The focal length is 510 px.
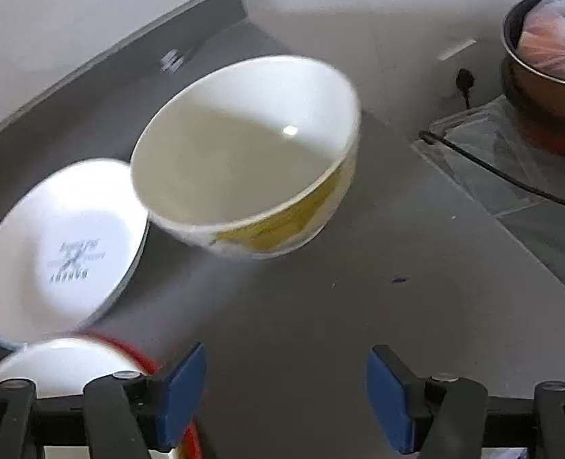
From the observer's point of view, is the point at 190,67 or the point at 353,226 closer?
the point at 353,226

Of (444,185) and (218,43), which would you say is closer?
(444,185)

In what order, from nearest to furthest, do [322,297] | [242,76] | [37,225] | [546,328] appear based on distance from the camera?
1. [546,328]
2. [322,297]
3. [242,76]
4. [37,225]

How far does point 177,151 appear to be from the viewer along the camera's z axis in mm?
350

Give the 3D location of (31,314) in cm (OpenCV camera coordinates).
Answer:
(-19.7, 6.7, 35.8)

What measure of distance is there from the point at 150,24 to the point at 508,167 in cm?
47.2

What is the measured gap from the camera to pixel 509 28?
1.943 ft

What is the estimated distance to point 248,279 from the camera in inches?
12.98

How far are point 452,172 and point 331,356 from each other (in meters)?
0.421

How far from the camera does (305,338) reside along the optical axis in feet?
0.961

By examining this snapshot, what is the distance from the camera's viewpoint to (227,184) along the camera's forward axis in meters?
0.371

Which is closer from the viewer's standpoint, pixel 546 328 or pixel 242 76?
pixel 546 328

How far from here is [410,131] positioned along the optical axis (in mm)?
825

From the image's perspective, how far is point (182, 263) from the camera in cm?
35.5

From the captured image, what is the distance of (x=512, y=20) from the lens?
59.8 cm

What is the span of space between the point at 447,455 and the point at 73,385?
0.563 ft

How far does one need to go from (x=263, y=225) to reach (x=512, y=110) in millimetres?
518

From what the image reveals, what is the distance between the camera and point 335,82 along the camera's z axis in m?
0.311

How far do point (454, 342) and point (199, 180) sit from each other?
0.672 feet

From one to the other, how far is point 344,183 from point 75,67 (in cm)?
36.9

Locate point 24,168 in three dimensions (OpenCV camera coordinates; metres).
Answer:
(-0.285, -0.068, 0.504)

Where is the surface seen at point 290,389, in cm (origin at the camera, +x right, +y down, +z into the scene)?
(0.4, 9.1, 27.7)

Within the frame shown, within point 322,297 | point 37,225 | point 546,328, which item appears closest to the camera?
point 546,328
